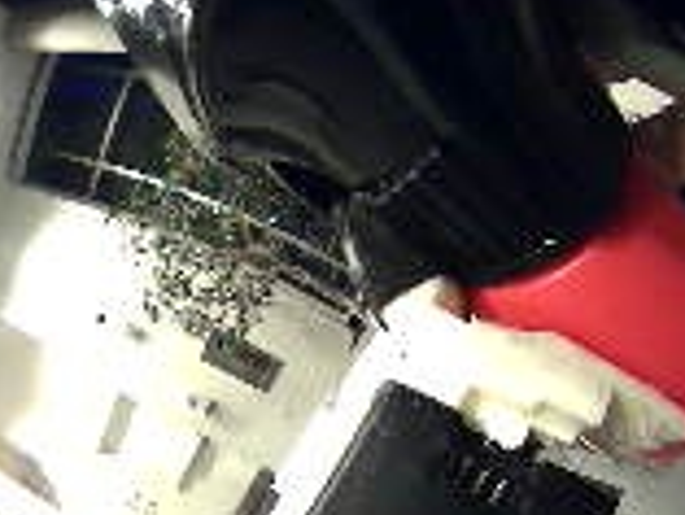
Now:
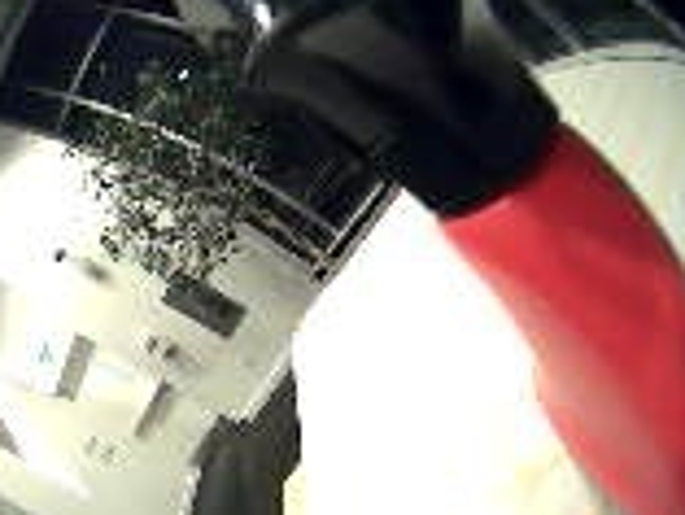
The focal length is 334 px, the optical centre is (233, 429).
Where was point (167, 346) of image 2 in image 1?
[208, 403]
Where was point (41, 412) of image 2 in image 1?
[84, 468]
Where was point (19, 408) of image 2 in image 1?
[63, 464]
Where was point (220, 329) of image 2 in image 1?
[259, 384]
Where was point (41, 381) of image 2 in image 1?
[85, 438]
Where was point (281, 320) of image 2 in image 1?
[317, 370]
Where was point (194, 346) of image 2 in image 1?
[234, 402]
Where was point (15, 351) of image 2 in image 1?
[58, 409]
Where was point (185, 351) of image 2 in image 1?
[226, 407]
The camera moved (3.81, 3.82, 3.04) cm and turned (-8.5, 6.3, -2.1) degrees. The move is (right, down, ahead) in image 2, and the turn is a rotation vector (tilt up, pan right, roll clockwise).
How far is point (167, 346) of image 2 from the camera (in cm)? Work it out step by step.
In image 1: (208, 403)
Lens distortion: small
Without the rotation = (208, 403) rotated by (8.5, -6.3, 2.1) degrees = (171, 350)
Parallax in x = 171 − 167 = 4 px, too small to triangulate
Depth by eye ≈ 299.5 cm
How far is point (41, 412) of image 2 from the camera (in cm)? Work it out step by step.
In image 1: (84, 468)
Lens distortion: too large to triangulate
Depth by eye ≈ 327.6 cm
